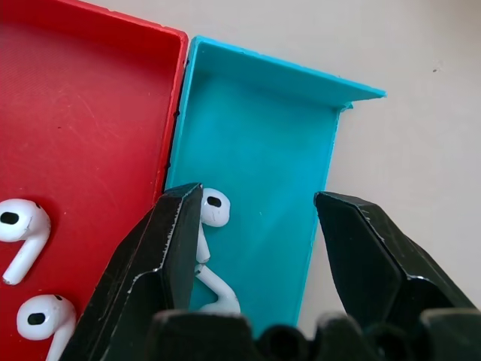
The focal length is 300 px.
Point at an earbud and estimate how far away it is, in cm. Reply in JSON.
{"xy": [212, 211], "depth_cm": 11.5}
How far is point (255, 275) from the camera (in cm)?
12.7
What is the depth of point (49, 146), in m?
0.108
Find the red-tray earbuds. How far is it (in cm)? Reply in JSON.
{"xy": [19, 225], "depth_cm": 9.8}
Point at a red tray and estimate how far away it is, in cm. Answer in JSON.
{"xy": [90, 98], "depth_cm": 11.0}
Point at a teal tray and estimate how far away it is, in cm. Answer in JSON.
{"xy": [255, 113], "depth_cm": 12.4}
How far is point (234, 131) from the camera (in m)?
0.122
